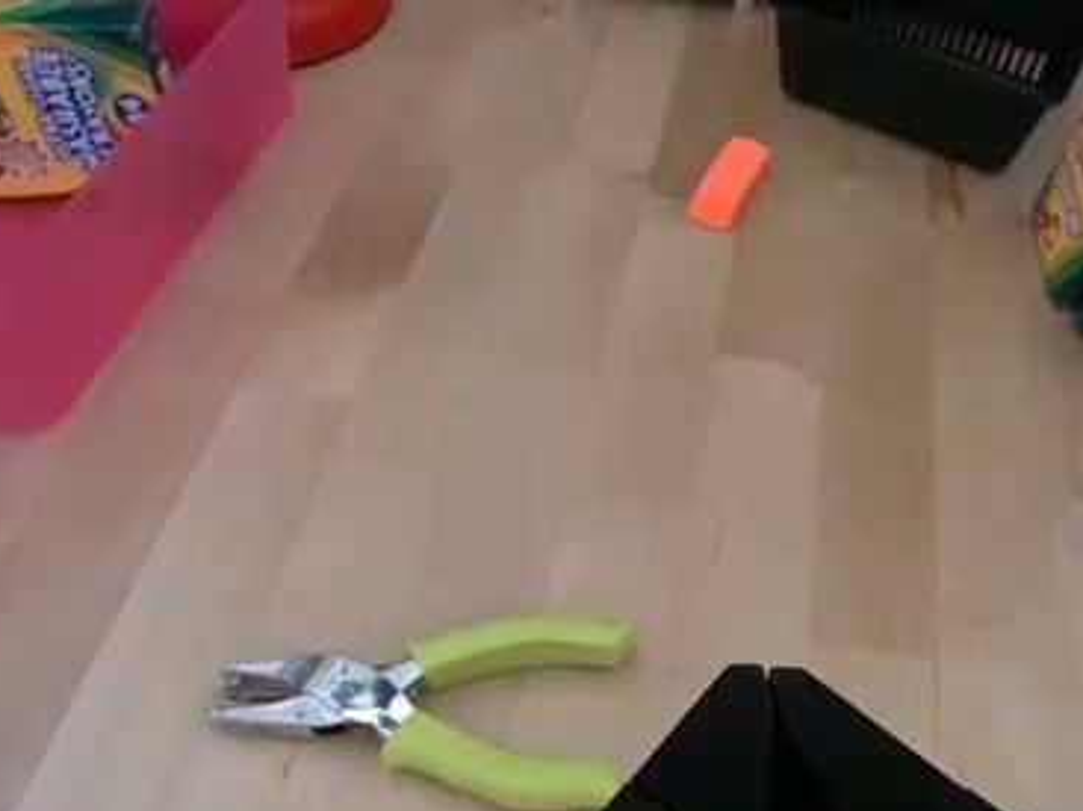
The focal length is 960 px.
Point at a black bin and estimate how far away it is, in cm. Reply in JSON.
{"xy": [939, 72], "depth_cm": 47.1}
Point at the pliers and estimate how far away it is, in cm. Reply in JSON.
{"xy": [311, 694], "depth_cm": 30.0}
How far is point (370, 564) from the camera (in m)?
0.341
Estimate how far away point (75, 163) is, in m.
0.416
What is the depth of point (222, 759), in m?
0.298
